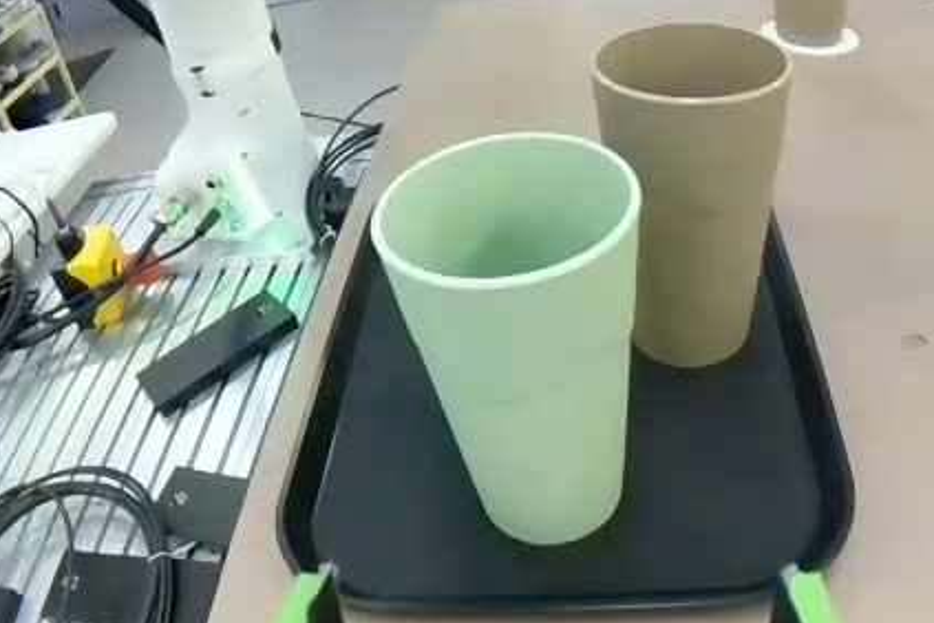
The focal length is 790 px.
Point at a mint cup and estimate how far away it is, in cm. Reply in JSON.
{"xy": [504, 237], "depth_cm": 30.0}
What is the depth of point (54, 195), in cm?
87.4
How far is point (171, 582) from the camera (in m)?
0.509
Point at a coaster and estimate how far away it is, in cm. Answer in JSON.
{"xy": [848, 43], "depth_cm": 67.6}
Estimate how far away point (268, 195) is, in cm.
78.1
